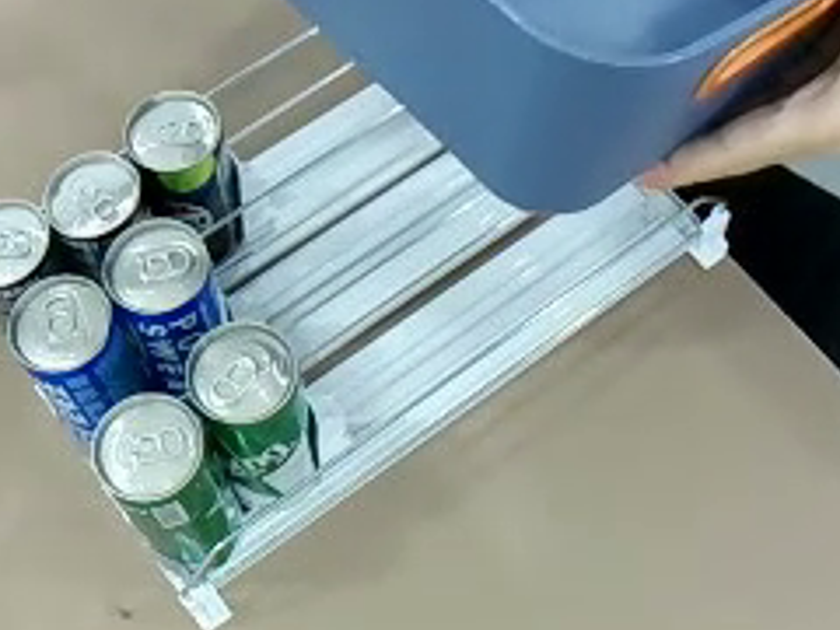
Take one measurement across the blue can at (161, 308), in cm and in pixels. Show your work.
True size ≈ 4.5 cm
Endpoints: (128, 324), (214, 284)
Apparent size = √((214 − 128)² + (324 − 284)²) = 95 px
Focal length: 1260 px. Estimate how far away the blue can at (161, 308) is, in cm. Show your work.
Depth = focal length × true size / apparent size = 1260 × 4.5 / 95 = 59.7 cm
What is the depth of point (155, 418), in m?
0.56
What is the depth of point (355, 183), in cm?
76.5
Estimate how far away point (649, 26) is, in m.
0.48
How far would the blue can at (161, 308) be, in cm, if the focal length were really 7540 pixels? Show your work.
Depth = focal length × true size / apparent size = 7540 × 4.5 / 95 = 357.2 cm
